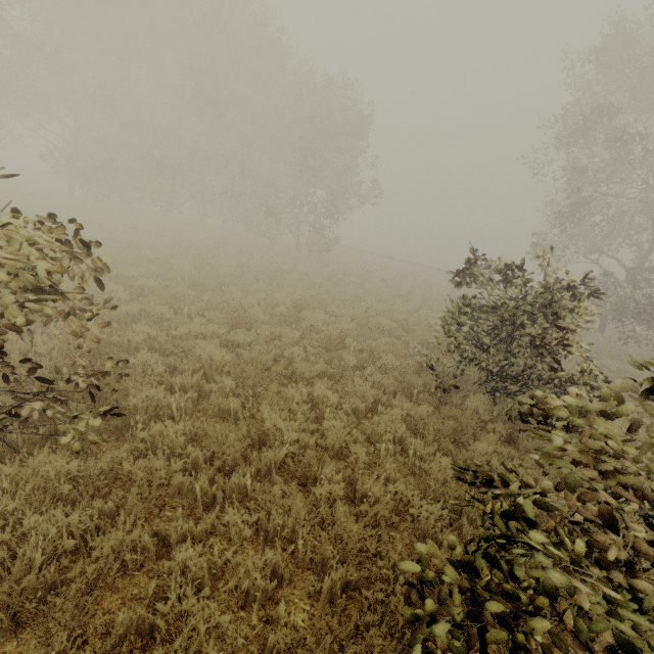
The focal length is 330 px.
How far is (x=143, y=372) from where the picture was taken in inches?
230

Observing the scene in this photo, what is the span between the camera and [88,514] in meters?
3.26

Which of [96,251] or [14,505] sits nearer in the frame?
[14,505]

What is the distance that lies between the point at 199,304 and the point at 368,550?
25.8 ft

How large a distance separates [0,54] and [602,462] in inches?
1151

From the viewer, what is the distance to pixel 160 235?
1853cm

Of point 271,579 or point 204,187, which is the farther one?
point 204,187

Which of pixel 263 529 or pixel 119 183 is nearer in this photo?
pixel 263 529

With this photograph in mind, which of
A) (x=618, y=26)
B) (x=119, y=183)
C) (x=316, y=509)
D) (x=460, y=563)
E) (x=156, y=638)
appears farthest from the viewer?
(x=119, y=183)

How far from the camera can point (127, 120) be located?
24.0 meters

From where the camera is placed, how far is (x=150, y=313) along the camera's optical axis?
7875mm

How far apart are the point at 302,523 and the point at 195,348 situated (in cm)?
412

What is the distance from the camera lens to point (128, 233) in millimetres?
16828

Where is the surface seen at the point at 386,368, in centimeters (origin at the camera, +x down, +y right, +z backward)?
(103, 149, -815)

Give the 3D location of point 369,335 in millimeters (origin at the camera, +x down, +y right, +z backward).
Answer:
(268, 1308, -10086)

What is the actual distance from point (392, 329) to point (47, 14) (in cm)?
2886

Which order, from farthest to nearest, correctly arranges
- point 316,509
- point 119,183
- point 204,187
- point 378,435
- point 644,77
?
point 204,187 > point 119,183 > point 644,77 > point 378,435 > point 316,509

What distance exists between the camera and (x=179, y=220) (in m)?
26.5

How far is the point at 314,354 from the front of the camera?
29.0 ft

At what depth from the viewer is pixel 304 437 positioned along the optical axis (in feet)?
16.4

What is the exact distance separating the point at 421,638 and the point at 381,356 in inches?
252
